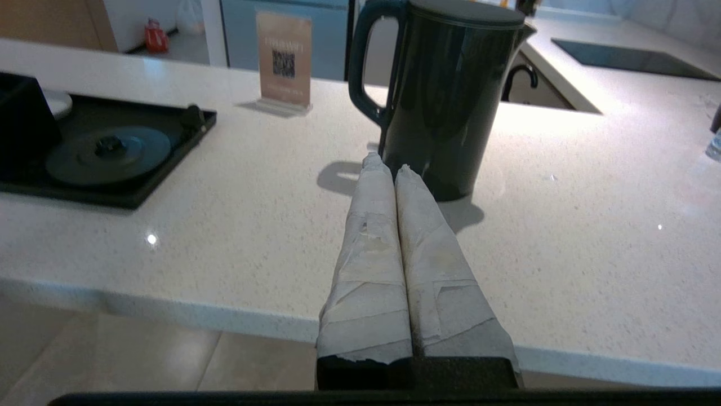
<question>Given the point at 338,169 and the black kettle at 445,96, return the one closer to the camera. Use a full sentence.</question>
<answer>Checking the point at 338,169 against the black kettle at 445,96, the one with less depth is the black kettle at 445,96.</answer>
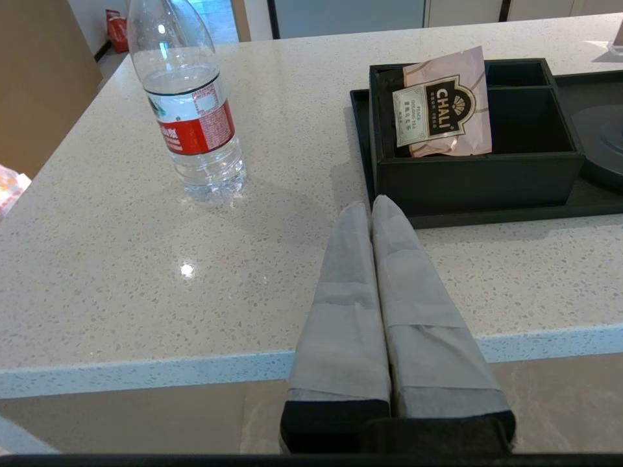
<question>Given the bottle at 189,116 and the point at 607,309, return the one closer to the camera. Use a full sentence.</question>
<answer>Checking the bottle at 189,116 against the point at 607,309, the one with less depth is the point at 607,309.</answer>
